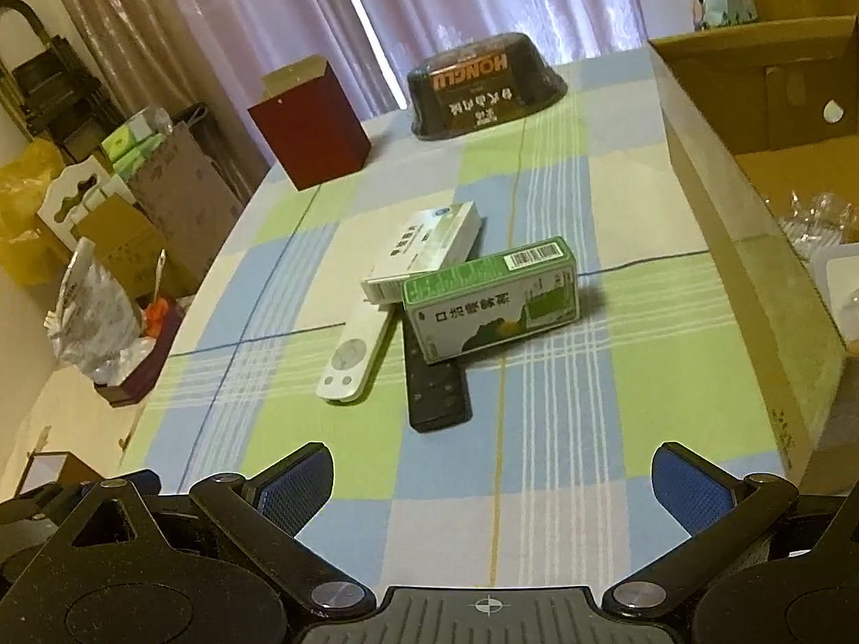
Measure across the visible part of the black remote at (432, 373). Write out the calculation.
Physical span: about 4.3 cm
Endpoints: (405, 375), (465, 371)
Span in pixels = sqrt((465 - 405)^2 + (375 - 371)^2) = 60 px
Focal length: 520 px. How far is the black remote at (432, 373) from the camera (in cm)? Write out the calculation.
Distance = focal length * physical span / span in pixels = 520 * 4.3 / 60 = 37.3 cm
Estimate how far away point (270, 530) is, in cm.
7.2
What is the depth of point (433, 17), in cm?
137.3
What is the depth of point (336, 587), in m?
0.06
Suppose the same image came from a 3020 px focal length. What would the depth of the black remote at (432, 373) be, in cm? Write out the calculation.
Distance = focal length * physical span / span in pixels = 3020 * 4.3 / 60 = 216.4 cm
